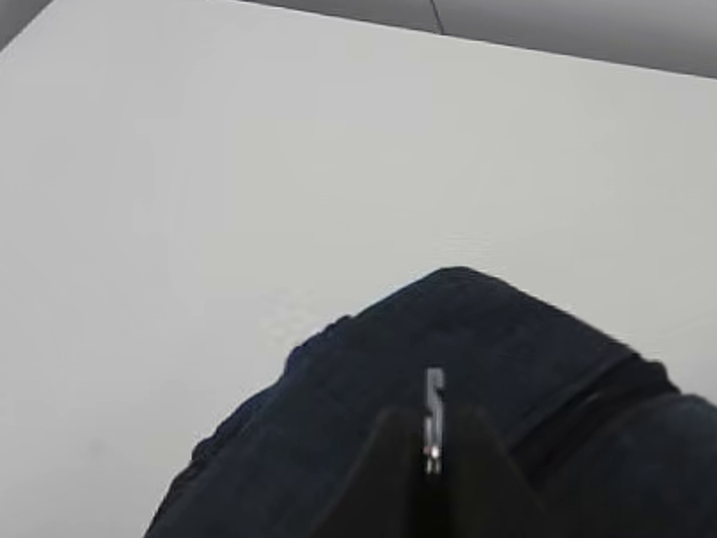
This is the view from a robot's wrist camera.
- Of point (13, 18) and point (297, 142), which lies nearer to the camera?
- point (297, 142)
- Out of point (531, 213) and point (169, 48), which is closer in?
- point (531, 213)
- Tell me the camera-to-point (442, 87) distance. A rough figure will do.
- 53 cm
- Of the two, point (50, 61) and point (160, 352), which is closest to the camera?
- point (160, 352)
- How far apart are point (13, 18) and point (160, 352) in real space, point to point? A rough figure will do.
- 45 cm
